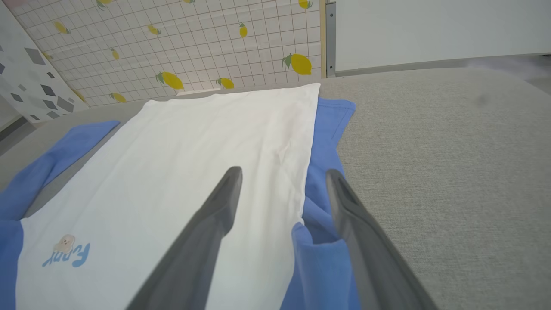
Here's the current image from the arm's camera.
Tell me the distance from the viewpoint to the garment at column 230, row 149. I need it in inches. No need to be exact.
Roughly 11 in from the viewpoint.
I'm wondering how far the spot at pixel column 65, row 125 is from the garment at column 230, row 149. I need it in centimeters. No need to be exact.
It's about 43 cm.
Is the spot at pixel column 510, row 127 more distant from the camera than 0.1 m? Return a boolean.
True
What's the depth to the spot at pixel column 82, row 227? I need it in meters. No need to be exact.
The spot at pixel column 82, row 227 sits about 0.23 m away.
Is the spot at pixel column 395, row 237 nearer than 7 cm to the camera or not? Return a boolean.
False
